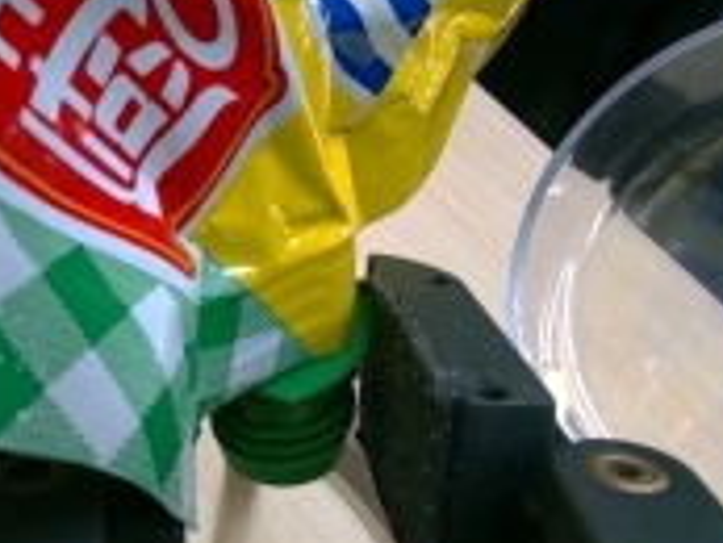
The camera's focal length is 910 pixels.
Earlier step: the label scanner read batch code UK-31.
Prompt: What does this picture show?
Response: A colourful plastic pouch with a green cap pointing down beside a black gripper finger, with a clear round container on a pale wooden surface behind.

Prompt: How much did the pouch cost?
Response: Can't tell from the photo.

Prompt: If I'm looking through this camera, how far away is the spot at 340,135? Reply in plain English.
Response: Maybe 3.4 inches.

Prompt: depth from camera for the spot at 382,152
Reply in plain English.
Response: Roughly 3.5 inches from the viewpoint.

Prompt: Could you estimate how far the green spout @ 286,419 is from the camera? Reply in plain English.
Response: About 3.6 inches from the camera.

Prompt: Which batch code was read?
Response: UK-31

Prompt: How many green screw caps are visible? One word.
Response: One

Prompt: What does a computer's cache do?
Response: It keeps frequently used data close at hand so it can be accessed faster.

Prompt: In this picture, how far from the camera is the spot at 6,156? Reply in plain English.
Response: 2.2 inches from the camera.

